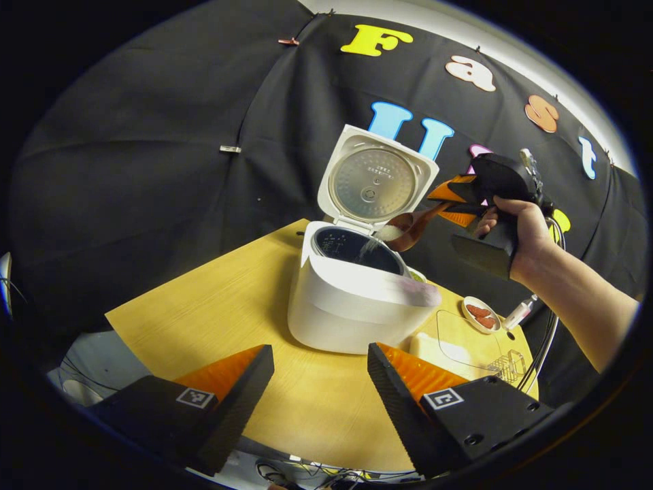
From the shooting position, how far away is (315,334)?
12.13 inches

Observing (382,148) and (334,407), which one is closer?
(334,407)

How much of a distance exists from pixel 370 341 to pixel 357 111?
0.885 meters

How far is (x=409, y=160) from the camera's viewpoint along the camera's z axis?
433 millimetres

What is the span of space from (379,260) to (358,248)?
6.6 cm

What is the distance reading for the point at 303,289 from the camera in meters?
0.292

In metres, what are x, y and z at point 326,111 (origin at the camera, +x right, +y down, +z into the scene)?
(0.005, -0.617, 0.734)

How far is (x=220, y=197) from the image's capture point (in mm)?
880

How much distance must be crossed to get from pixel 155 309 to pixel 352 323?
1.144ft

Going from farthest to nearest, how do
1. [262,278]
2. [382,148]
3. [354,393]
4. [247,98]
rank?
[247,98]
[262,278]
[382,148]
[354,393]

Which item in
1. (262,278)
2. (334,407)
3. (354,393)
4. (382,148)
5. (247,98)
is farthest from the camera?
(247,98)

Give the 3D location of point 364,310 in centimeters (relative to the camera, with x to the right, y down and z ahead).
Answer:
(5.0, 9.8, 27.2)

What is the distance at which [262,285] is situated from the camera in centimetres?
46.6

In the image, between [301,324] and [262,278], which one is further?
[262,278]

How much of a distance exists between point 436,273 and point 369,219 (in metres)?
0.496

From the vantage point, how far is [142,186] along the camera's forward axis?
1.644ft

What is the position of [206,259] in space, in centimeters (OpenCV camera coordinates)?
(-60.9, 8.3, 98.3)

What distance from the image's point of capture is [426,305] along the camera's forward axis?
0.281 meters

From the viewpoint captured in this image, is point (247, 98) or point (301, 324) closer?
point (301, 324)

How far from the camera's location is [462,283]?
0.782 m

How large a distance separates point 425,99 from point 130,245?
1.280m

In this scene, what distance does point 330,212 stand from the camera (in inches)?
20.37

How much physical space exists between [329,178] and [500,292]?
2.993ft
